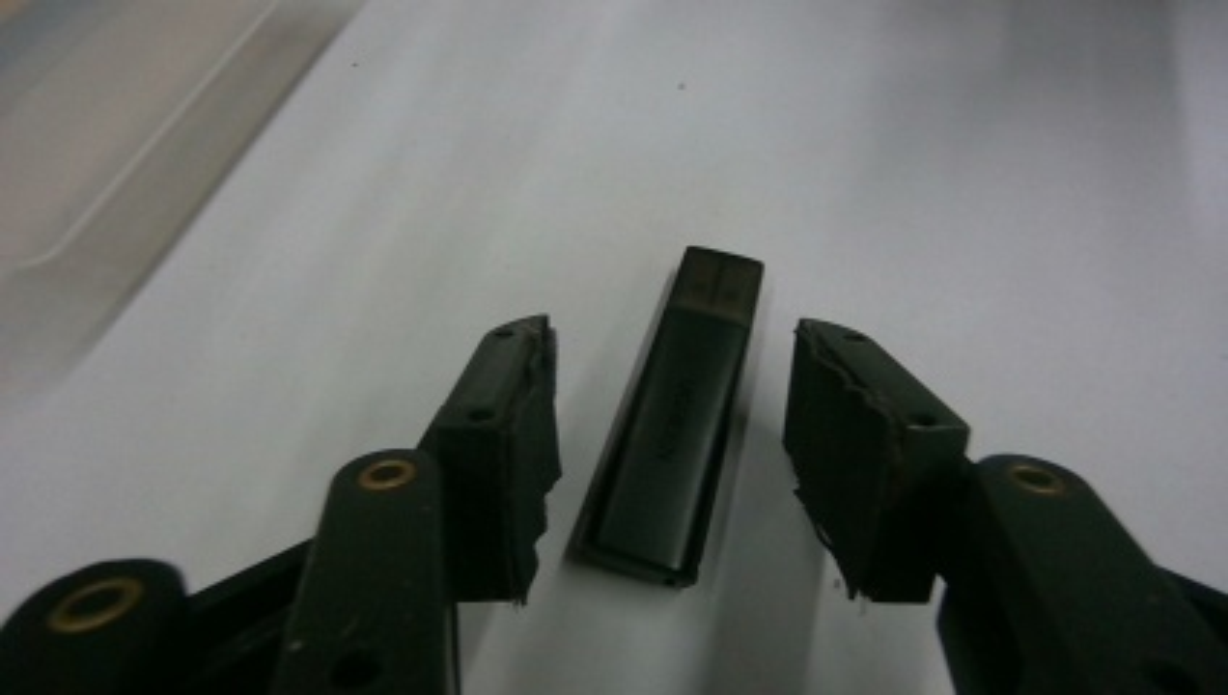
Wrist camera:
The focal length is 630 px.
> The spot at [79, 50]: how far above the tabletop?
Approx. 0.0 in
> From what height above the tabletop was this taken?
Approx. 4.1 in
